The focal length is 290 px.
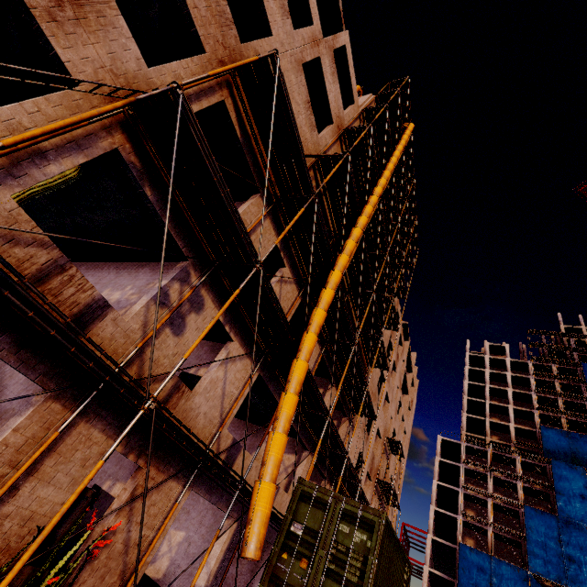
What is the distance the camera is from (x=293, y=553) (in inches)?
281

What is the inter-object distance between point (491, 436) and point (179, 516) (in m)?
67.5

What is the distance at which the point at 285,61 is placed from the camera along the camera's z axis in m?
11.2

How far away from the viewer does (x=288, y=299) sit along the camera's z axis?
487 inches

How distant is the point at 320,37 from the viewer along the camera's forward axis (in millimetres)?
13539

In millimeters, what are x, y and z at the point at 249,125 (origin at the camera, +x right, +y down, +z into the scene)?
(-1378, -5322, 9281)

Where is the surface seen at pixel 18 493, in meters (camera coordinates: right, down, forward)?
(-4.71, 3.44, 5.03)

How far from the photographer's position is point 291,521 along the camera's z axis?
765 centimetres

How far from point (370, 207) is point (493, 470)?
5732 cm

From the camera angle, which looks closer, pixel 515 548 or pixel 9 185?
pixel 9 185

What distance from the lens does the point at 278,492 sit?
41.1ft

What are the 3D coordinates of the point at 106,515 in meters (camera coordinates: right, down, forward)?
(-3.91, 4.66, 6.15)

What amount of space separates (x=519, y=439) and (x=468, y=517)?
793 inches

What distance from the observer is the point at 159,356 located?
284 inches

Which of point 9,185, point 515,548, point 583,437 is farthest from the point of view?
point 583,437

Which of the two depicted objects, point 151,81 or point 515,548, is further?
point 515,548

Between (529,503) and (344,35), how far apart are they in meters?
68.6

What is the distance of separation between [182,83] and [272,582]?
10749 mm

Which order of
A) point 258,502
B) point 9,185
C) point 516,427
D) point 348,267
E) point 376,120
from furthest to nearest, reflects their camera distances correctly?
point 516,427
point 376,120
point 348,267
point 258,502
point 9,185

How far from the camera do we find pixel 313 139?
531 inches

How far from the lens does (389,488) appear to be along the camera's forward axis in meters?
28.2

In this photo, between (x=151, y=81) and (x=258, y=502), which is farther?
(x=151, y=81)

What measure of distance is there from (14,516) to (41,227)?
33.7 feet
